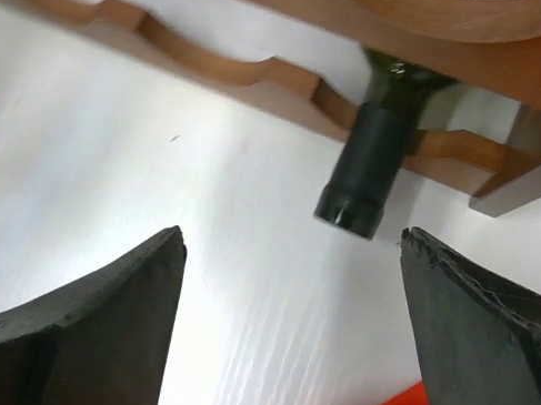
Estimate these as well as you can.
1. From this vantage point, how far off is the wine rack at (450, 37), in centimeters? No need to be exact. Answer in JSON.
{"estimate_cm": 12}
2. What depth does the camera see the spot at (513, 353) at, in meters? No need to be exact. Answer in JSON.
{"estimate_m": 0.07}
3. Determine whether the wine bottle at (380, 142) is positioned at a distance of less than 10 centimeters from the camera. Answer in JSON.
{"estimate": false}
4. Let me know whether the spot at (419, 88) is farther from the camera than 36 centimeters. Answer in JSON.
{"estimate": false}
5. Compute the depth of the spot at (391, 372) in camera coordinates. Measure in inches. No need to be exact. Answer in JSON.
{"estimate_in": 9}
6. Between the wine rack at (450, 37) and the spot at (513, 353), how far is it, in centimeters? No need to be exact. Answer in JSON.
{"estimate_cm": 9}
